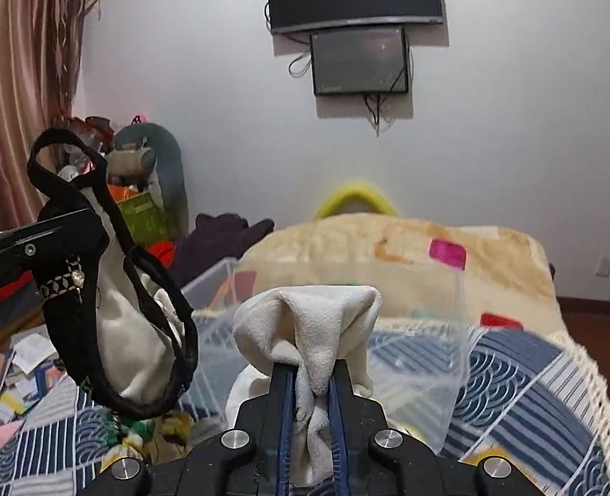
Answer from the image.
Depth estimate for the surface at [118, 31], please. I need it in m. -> 1.60
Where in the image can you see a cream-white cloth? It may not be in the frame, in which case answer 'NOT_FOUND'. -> [315, 330]
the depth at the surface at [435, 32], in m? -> 1.22
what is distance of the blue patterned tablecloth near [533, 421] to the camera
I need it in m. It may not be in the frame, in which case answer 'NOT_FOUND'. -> 0.19
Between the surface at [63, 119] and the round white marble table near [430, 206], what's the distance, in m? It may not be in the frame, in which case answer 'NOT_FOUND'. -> NOT_FOUND
